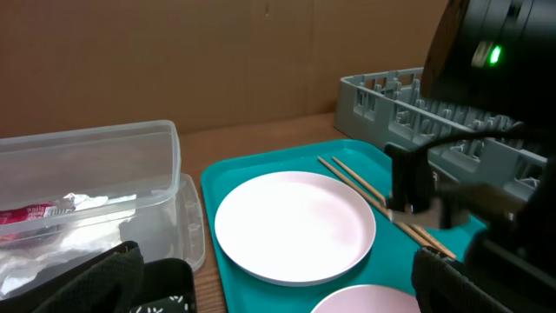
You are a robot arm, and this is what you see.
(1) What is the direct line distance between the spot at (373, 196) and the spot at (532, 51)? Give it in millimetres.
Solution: It's about 306 millimetres.
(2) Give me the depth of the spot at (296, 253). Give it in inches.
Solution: The spot at (296, 253) sits about 12.1 inches away.
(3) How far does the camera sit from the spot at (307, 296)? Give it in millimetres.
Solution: Maybe 268 millimetres.
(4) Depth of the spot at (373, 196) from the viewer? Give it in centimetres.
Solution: The spot at (373, 196) sits about 39.9 centimetres away.
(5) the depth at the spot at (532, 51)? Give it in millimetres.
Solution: I'd estimate 109 millimetres.
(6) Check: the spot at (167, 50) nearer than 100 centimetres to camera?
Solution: yes
